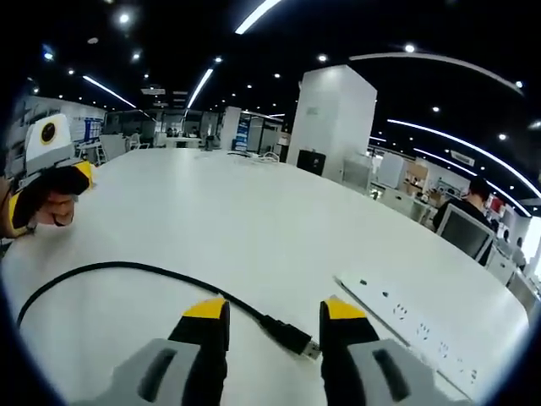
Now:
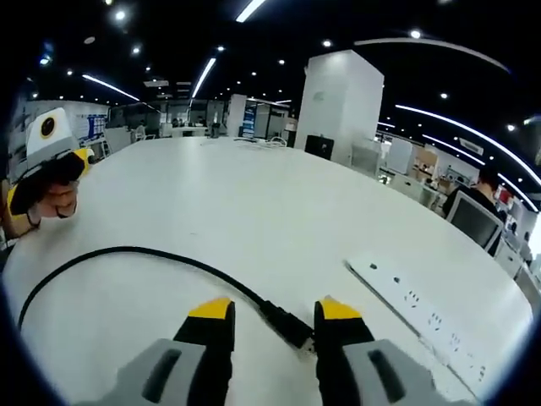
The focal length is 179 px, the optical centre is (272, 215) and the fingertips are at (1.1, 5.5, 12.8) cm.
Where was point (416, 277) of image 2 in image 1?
[405, 288]
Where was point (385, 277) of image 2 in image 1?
[373, 292]
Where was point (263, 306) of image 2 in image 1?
[263, 320]
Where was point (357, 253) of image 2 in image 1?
[348, 268]
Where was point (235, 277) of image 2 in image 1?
[232, 292]
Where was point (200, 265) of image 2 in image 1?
[196, 281]
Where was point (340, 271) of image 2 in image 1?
[331, 286]
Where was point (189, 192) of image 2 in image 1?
[185, 207]
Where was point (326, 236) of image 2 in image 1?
[318, 252]
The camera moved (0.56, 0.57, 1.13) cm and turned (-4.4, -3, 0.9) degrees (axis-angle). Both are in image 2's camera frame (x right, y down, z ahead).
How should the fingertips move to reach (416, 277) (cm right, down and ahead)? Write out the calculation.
Match in image 1: (405, 288)
Lens distortion: too large to triangulate
Depth by eye: about 16.8 cm
Right of the camera: about 19.0 cm
Down from the camera: about 8.1 cm
From the fingertips = (right, down, depth) - fingertips = (19.0, 8.1, 16.8) - (1.1, 5.5, 12.8) = (17.9, 2.6, 4.0) cm
Between the fingers? no
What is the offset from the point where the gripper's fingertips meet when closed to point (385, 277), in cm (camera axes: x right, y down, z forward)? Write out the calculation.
Match in image 1: (373, 292)
Lens distortion: too large to triangulate
Depth by eye: about 16.2 cm
Right of the camera: about 12.6 cm
Down from the camera: about 7.0 cm
From the fingertips = (right, down, depth) - fingertips = (12.6, 7.0, 16.2) - (1.1, 5.5, 12.8) = (11.5, 1.5, 3.4) cm
Between the fingers? no
